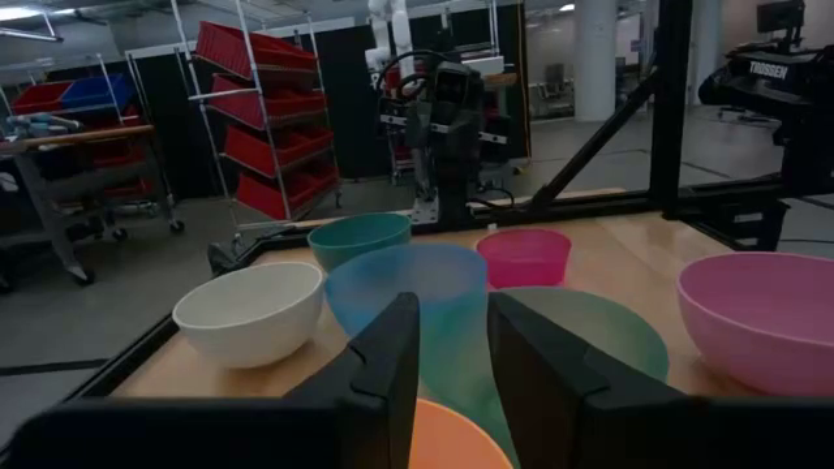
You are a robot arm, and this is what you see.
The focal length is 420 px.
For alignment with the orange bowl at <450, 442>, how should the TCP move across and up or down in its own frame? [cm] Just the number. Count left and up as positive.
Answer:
-0.7, -13.9
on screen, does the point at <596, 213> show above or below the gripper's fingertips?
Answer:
above
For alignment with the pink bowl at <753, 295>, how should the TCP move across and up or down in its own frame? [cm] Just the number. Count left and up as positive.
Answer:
-30.0, -12.7
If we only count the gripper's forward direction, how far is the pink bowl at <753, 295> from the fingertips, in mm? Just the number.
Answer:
253
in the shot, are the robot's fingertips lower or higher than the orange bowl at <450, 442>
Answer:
higher
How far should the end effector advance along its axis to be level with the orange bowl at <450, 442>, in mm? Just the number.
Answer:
93
